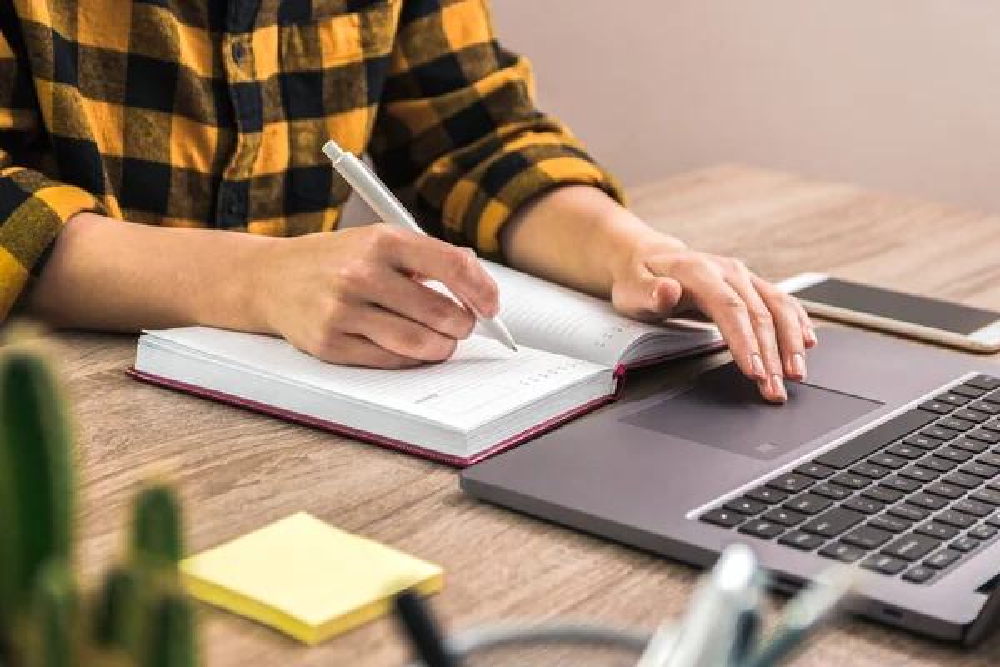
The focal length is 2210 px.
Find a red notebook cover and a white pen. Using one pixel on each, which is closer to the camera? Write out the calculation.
Red notebook cover: at (397, 442), depth: about 101.1 cm
White pen: at (397, 217), depth: about 112.9 cm
Comparison: 101.1 < 112.9
Answer: red notebook cover
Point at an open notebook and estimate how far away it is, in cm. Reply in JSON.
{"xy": [435, 392], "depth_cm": 103.9}
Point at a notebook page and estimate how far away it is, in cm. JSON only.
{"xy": [400, 391], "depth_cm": 104.1}
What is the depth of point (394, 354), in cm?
108.0
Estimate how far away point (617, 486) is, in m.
0.957
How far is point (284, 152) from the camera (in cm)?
138.6
